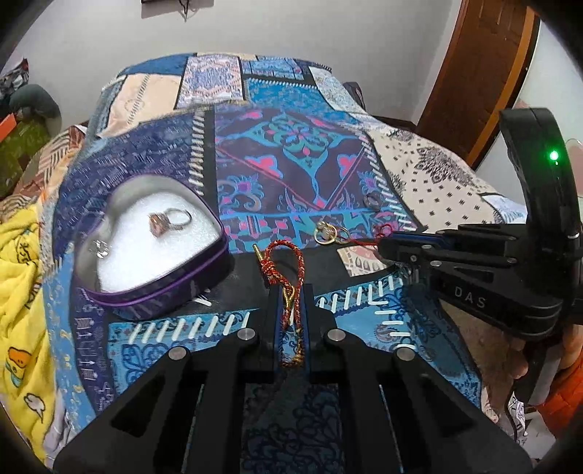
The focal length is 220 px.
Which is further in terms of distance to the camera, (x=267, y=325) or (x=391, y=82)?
(x=391, y=82)

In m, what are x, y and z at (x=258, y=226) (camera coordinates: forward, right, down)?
(0.168, -0.026, -0.006)

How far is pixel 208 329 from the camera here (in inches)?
4.43

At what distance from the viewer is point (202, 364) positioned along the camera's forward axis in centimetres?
6.3

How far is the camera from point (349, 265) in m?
0.166

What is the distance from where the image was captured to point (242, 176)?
195mm

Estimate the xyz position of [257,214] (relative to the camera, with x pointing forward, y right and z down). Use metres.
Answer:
(0.176, -0.028, -0.016)

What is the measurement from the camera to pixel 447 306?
15.2 cm

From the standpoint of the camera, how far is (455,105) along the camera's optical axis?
1.255m

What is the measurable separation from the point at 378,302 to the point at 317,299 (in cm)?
4.4

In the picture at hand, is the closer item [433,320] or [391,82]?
[433,320]

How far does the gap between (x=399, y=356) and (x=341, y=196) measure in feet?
0.567

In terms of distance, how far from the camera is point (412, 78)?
55.27 inches

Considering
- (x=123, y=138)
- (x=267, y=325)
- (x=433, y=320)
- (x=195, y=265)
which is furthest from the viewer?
(x=123, y=138)

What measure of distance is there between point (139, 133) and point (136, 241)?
0.168 metres

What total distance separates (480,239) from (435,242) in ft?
0.129

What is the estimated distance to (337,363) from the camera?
6.7 cm

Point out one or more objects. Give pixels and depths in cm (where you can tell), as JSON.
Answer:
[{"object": "purple heart-shaped box", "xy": [160, 288], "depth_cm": 9.8}, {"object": "red-and-gold braided bracelet", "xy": [288, 262]}, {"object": "wooden door", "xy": [481, 72]}, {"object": "pink-stone ring", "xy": [168, 220]}, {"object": "yellow blanket", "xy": [22, 284]}]
